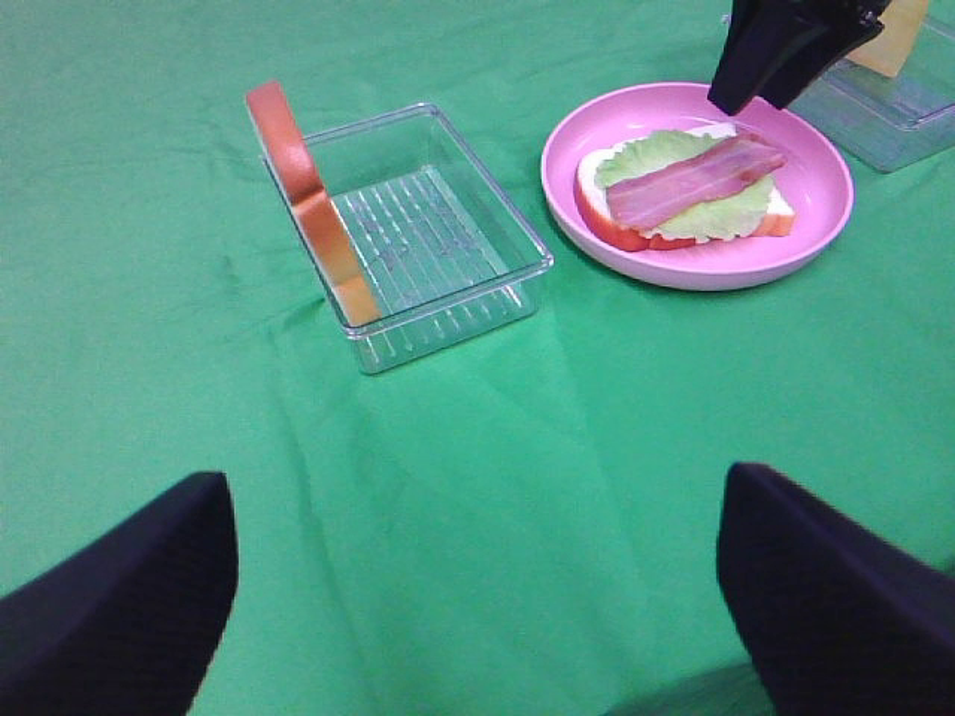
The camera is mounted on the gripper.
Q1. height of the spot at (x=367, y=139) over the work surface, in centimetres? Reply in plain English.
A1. The spot at (x=367, y=139) is 3.3 centimeters above the work surface.

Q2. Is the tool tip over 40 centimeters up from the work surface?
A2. Nope

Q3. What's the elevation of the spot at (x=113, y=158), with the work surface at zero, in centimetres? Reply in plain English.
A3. Relative to the work surface, the height of the spot at (x=113, y=158) is 0.0 centimeters.

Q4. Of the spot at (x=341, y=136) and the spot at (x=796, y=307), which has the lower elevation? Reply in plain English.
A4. The one that's lower is the spot at (x=796, y=307).

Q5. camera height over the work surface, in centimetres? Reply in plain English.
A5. The camera is 35.7 centimeters above the work surface.

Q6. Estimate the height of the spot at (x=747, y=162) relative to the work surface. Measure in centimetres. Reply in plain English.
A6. Measured up from the work surface, the spot at (x=747, y=162) is at 3.9 centimeters.

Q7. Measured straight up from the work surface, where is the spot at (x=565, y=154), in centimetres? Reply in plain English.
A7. The spot at (x=565, y=154) is 1.8 centimeters above the work surface.

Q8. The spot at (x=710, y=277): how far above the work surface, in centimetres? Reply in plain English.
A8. Relative to the work surface, the height of the spot at (x=710, y=277) is 2.2 centimeters.

